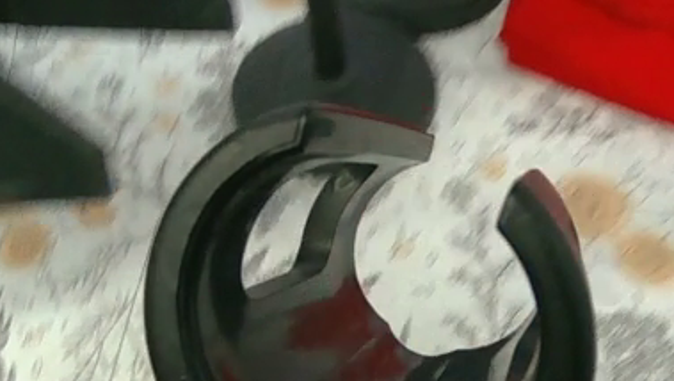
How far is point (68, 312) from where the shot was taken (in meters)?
0.37

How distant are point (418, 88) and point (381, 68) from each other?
2.3 centimetres

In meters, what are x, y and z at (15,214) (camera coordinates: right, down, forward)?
(-0.167, 0.014, 0.412)

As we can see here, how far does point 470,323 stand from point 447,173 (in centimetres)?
8.7

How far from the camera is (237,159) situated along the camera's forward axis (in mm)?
84

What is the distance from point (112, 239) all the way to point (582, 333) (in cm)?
34.9

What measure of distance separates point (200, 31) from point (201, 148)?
20.7cm

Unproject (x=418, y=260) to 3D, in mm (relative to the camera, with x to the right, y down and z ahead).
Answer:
(39, 34, 365)

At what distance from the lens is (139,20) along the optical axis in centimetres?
22.4

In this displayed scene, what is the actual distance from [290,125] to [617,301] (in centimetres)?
29.3

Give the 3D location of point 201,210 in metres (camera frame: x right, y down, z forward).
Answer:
(-0.014, 0.002, 0.082)

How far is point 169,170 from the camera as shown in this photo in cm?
41.9

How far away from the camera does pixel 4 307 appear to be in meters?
0.38

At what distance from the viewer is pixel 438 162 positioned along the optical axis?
40.0 centimetres

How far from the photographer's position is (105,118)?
0.45 metres

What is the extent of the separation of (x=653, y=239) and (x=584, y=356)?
12.27 inches

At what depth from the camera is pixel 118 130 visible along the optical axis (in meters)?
0.44

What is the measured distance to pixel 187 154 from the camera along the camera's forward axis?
16.73 inches
